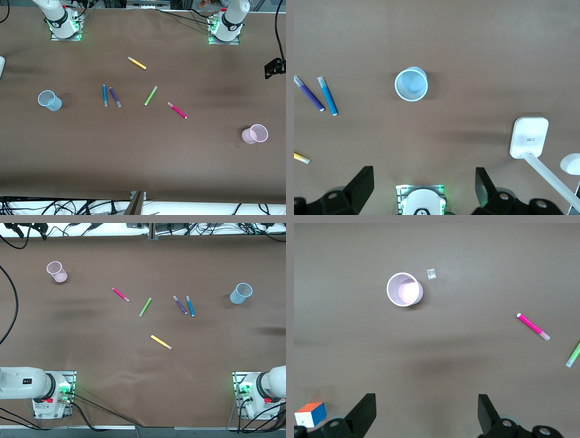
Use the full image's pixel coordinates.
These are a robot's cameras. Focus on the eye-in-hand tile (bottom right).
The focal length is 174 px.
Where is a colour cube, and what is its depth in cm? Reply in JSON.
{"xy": [311, 413], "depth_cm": 61.0}
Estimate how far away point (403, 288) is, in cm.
55.5
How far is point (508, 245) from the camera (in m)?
0.515
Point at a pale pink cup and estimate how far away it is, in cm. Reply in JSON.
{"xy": [404, 290], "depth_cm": 55.6}
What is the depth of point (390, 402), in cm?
64.6
